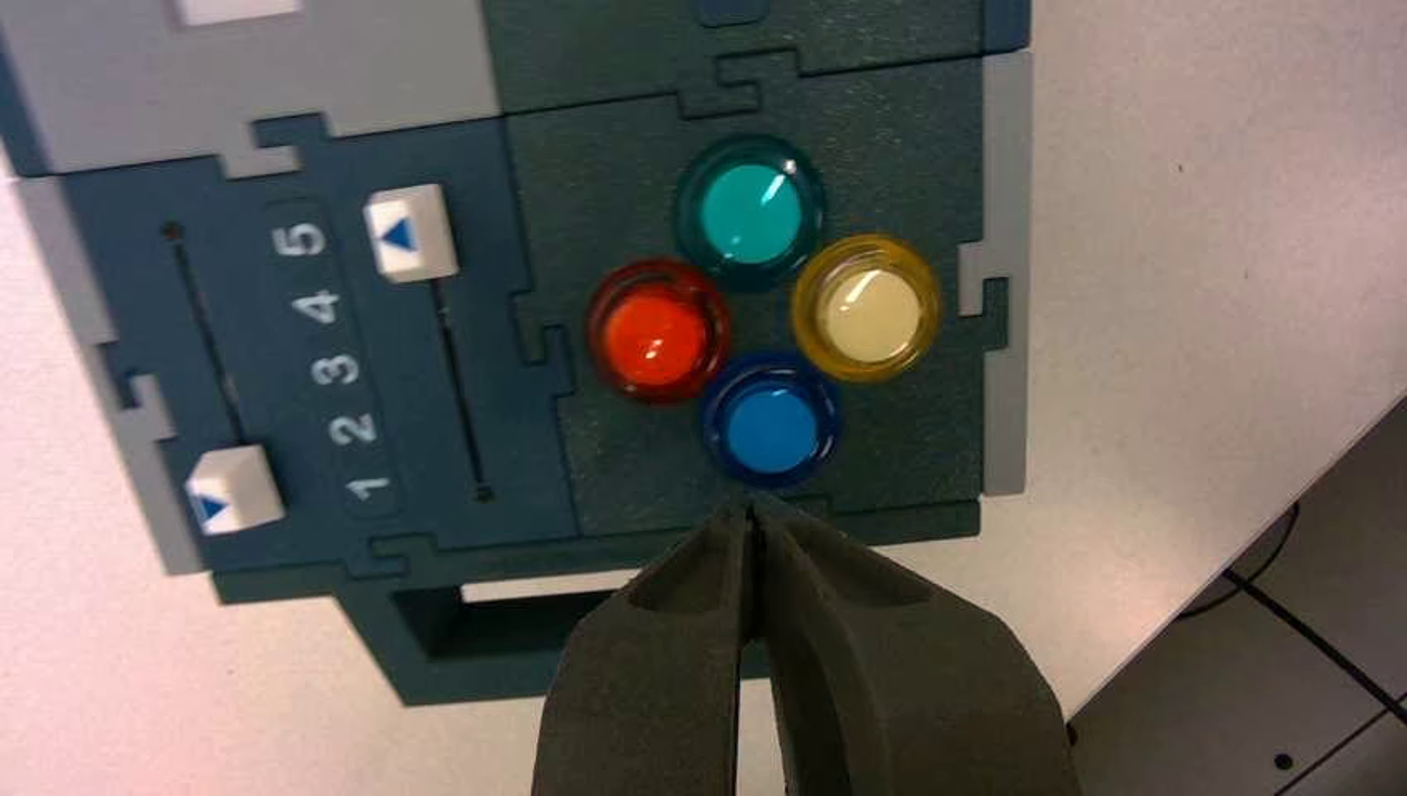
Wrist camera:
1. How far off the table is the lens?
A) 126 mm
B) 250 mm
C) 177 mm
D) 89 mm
B
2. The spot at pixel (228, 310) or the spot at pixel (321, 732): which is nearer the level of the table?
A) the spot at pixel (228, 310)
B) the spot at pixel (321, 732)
B
